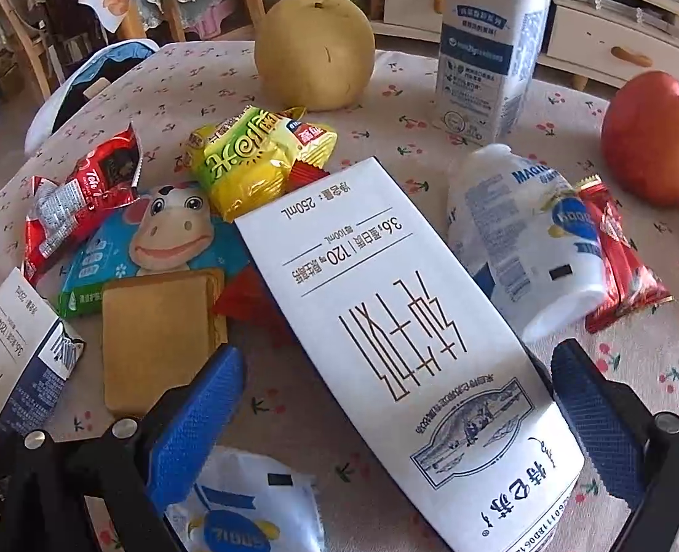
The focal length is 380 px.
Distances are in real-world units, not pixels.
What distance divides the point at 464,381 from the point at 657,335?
109mm

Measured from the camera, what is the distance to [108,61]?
1.217ft

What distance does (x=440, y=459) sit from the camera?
8.7cm

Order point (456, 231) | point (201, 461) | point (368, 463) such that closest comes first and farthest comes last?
point (201, 461) < point (368, 463) < point (456, 231)

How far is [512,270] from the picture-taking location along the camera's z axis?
0.12 m

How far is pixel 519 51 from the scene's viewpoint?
0.15 meters

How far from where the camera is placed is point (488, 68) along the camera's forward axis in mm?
160

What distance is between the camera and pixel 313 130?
0.599 feet

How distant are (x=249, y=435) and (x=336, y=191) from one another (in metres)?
0.09

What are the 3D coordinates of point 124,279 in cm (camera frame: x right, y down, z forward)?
(-9.6, 0.4, 14.9)

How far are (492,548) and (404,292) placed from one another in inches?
3.11

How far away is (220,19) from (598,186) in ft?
6.00

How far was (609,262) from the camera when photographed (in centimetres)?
12.3

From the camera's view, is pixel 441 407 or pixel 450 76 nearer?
pixel 441 407

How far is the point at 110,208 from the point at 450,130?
19.6 centimetres

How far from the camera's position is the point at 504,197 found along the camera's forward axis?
14.0 centimetres

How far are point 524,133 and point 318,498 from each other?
0.737 feet

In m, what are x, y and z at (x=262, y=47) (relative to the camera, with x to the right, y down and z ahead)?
(-0.054, -0.140, 0.204)

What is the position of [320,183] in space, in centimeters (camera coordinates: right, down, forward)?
(-0.7, -3.0, 12.1)

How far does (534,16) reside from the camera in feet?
0.43

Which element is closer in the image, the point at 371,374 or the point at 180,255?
the point at 371,374

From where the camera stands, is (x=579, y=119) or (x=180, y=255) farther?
(x=579, y=119)

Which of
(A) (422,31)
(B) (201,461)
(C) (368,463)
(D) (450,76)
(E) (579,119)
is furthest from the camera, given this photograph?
(A) (422,31)
